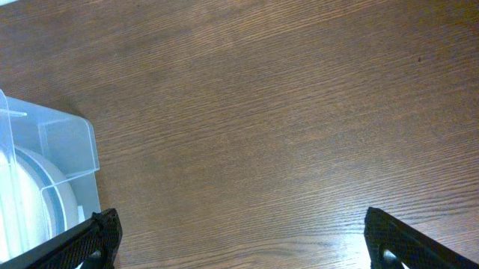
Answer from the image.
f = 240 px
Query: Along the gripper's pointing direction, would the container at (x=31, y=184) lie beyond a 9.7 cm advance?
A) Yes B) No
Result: A) Yes
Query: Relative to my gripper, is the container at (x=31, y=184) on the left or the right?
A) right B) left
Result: B) left
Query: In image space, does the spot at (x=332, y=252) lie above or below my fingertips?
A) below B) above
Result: A) below
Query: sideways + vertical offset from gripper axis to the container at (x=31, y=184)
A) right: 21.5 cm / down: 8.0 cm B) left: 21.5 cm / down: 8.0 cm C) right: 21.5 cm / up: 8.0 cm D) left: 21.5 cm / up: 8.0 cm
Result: B) left: 21.5 cm / down: 8.0 cm
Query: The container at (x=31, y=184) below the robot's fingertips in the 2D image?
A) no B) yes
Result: A) no
